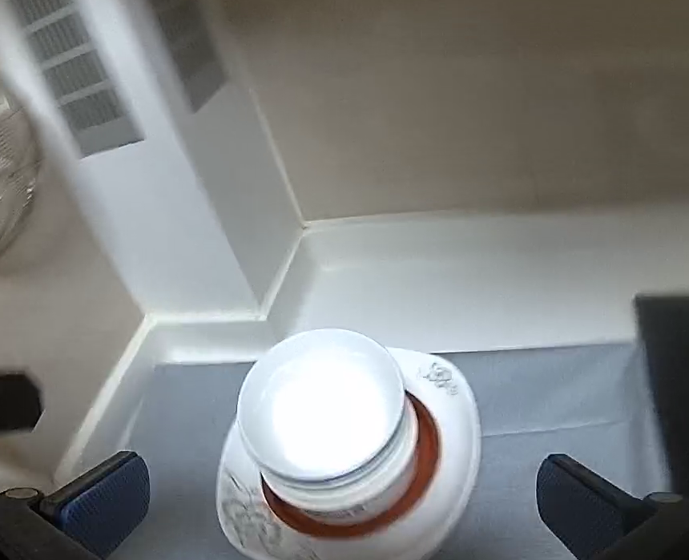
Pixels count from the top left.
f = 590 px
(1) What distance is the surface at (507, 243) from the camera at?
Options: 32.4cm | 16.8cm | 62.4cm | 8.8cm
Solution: 62.4cm
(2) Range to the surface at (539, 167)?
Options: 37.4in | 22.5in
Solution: 22.5in
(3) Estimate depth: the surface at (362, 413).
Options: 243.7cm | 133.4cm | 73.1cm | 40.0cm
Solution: 40.0cm
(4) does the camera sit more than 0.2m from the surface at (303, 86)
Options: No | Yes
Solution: Yes
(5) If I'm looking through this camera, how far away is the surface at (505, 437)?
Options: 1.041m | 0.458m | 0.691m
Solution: 0.458m
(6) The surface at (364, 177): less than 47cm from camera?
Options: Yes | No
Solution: No
